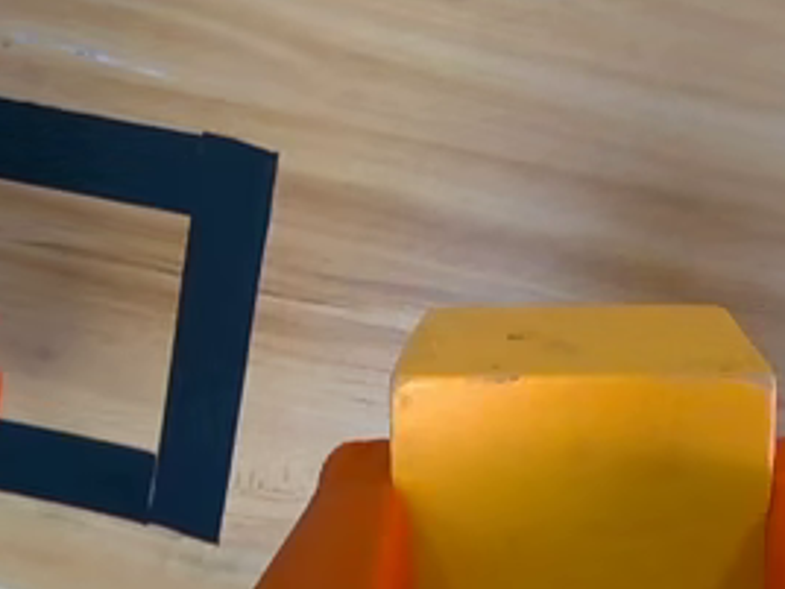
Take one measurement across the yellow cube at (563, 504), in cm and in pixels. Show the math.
Physical size ≈ 3.9 cm
Opposite edges: (405, 504), (765, 504)
Size in the image = 765 - 405 = 360 px
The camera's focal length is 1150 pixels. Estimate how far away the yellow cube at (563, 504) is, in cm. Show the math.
Depth = focal length · physical size / size in the image = 1150 · 3.9 / 360 = 12.5 cm
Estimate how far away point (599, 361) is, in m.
0.128
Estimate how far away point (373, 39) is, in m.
0.270
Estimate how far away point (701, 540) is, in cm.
12.4
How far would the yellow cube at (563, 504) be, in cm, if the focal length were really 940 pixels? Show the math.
Depth = focal length · physical size / size in the image = 940 · 3.9 / 360 = 10.2 cm
